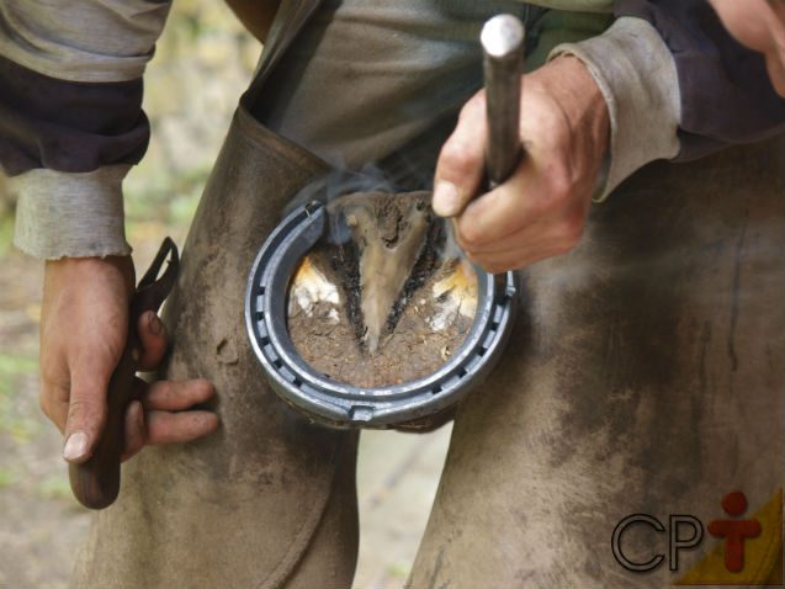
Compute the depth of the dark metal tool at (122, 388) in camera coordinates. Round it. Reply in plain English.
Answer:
Depth: 97 centimetres.
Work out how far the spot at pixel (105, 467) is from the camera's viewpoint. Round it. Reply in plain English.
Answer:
About 95 centimetres.
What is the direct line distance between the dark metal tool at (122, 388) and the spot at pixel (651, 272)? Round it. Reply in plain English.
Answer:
Roughly 29 centimetres in a straight line.
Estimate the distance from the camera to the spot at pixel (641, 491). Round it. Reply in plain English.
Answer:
About 89 centimetres from the camera.
